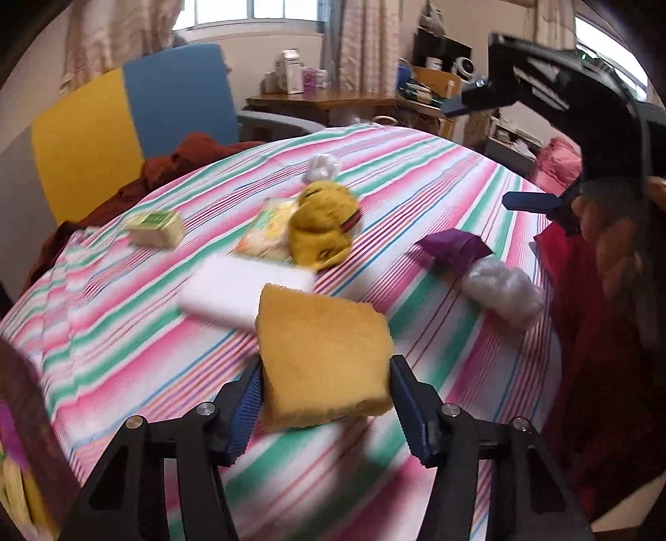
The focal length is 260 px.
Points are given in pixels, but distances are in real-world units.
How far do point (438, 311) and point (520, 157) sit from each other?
2539mm

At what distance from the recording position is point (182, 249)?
232mm

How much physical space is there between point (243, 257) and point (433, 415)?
7.01 inches

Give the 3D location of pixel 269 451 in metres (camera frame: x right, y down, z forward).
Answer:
(-0.032, 0.089, 0.119)

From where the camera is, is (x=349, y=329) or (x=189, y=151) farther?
(x=189, y=151)

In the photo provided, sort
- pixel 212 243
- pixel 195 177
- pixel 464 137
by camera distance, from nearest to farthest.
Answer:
pixel 212 243
pixel 195 177
pixel 464 137

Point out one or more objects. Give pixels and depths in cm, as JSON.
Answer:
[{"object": "wooden desk", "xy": [324, 100], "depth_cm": 73.0}, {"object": "small green box", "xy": [155, 227], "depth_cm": 21.3}, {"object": "snack packet", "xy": [268, 227], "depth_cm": 22.2}, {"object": "striped tablecloth", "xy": [416, 167], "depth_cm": 37.2}, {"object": "yellow sponge", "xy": [324, 354], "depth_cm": 10.8}, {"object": "brown cloth", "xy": [182, 158], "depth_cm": 35.3}]

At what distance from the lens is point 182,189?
31.7 cm

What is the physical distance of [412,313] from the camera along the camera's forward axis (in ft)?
0.602

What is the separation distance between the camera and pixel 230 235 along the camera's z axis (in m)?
0.245

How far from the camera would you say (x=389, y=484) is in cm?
10.6

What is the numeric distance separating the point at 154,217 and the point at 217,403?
0.790 ft

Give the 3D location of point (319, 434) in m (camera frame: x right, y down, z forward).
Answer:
(-0.004, 0.081, 0.127)

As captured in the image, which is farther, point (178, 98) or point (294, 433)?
point (178, 98)

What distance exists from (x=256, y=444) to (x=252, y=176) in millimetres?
335

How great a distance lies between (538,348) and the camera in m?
0.154

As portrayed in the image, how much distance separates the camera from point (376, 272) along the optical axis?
0.212 metres

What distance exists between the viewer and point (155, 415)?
0.125 m
